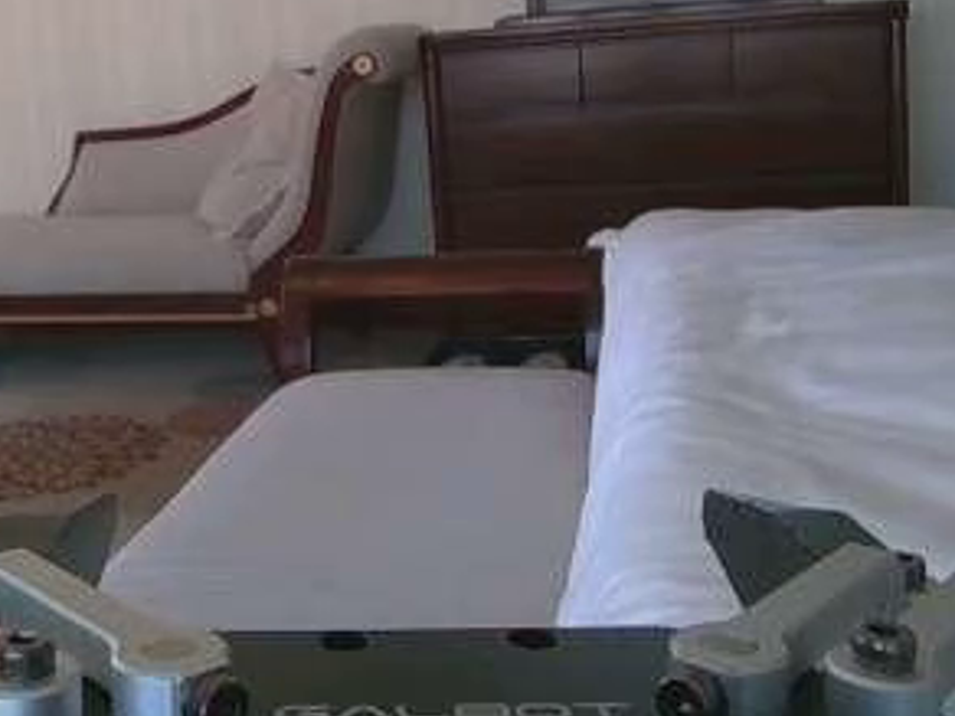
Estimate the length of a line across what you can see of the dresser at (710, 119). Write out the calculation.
True size: about 112.7 cm
Edges: (433, 144), (903, 103)
Size in pixels = sqrt((903 - 433)^2 + (144 - 103)^2) = 472 px
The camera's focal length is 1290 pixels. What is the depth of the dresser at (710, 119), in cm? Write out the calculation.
Distance = focal length * true size / size in pixels = 1290 * 112.7 / 472 = 308.0 cm
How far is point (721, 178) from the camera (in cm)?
315.4
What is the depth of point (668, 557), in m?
0.728
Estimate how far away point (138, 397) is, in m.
3.321
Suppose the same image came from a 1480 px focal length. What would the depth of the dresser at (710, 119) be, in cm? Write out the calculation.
Distance = focal length * true size / size in pixels = 1480 * 112.7 / 472 = 353.4 cm
